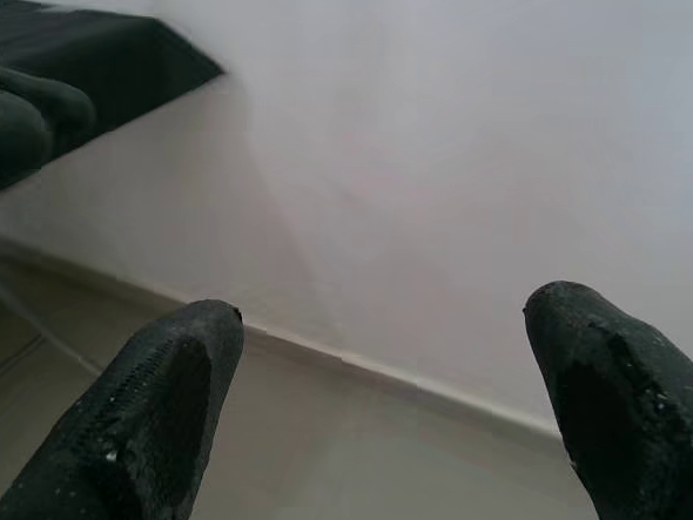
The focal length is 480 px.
(1) Along the viewing direction, how far away is the spot at <671, 386>?
Solution: About 6.2 cm.
(2) Of the two, the spot at <315, 248> and the spot at <220, 313>, which is closest to the camera?
Solution: The spot at <220, 313>.
(3) Are the camera and the spot at <323, 250> separated by more than 100 cm?
Solution: No.
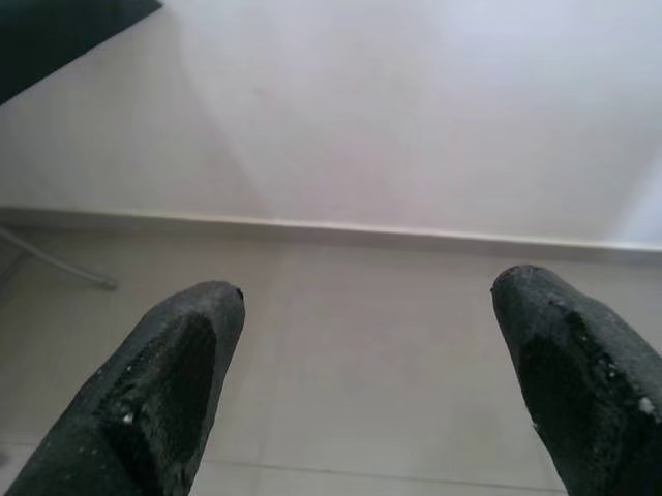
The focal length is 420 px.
(4) Along the viewing direction, how far away is the spot at <530, 93>?
Solution: About 82.0 cm.
(5) Of the two, the spot at <399, 93> and the spot at <209, 371>, which is closest to the camera?
Solution: The spot at <209, 371>.
(6) Are the camera and the spot at <618, 330> separated by more than 3 cm?
Solution: Yes.
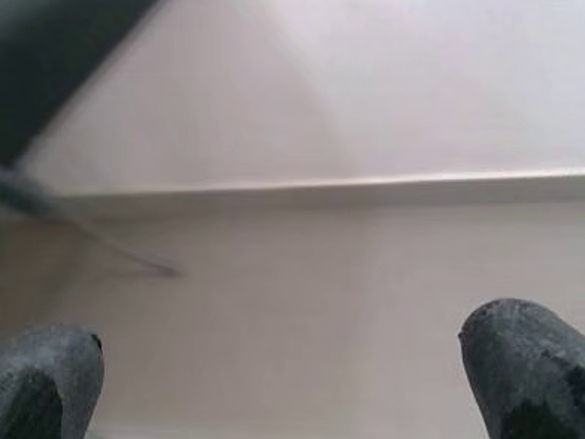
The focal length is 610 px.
(7) Along the viewing direction, how far away is the spot at <0, 353>?
Solution: About 7.6 cm.
(8) Of the two, the spot at <481, 390> and the spot at <551, 393>, which is closest to the camera?
Solution: The spot at <551, 393>.
(9) Are the camera and the spot at <5, 423> separated by more than 5 cm?
Solution: Yes.
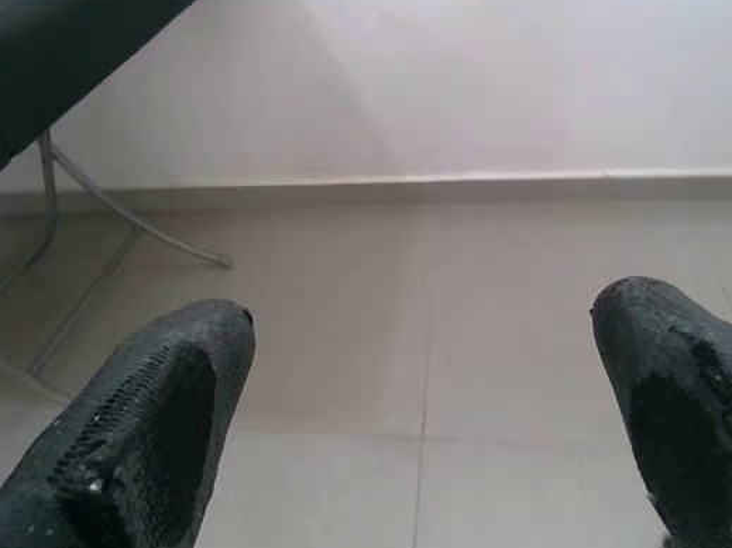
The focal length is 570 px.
(10) Along the viewing direction, how far away is the spot at <395, 499>?
Solution: About 85.1 cm.
(11) Of the two, the spot at <161, 383> and the spot at <377, 433>, which is closest to the camera?
Solution: The spot at <161, 383>.
(12) Are the camera and the spot at <16, 368> separated by more than 200 cm?
Solution: No.
